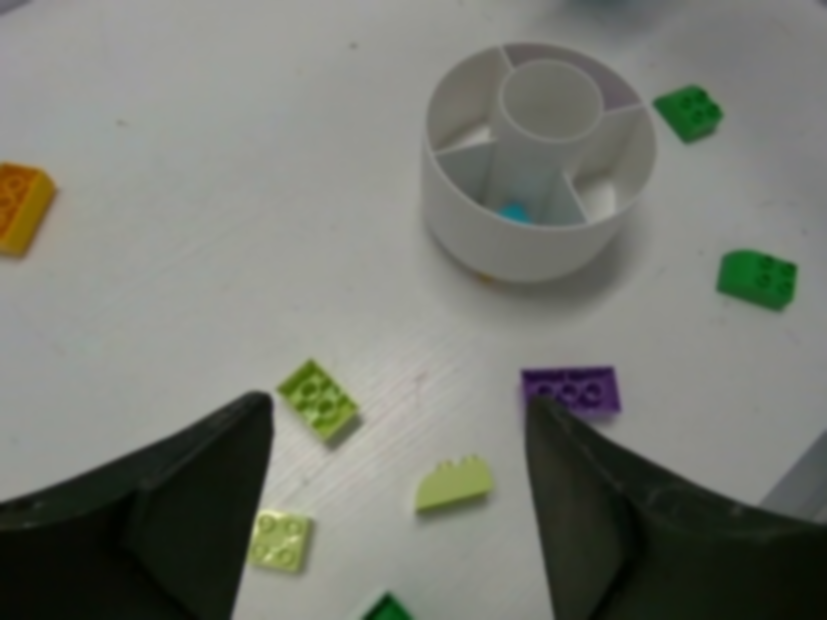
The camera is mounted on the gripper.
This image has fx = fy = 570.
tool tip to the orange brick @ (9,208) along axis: 246 mm
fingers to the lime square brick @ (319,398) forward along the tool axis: 122 mm
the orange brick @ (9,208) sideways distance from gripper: 289 mm to the left
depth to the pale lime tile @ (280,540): 335 mm
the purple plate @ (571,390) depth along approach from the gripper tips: 133 mm
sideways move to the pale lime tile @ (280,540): 75 mm to the left
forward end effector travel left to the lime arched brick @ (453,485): 66 mm
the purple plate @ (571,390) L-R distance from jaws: 106 mm to the right
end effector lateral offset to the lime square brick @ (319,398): 58 mm to the left
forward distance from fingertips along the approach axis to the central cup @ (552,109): 273 mm
